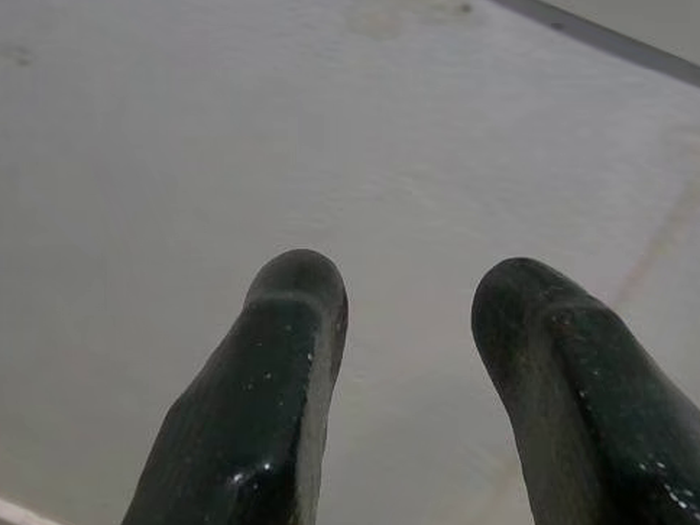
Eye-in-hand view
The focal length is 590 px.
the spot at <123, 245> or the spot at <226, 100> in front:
the spot at <226, 100>
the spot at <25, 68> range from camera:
42 cm
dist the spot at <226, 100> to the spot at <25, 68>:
15 cm
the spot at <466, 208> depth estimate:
40 cm
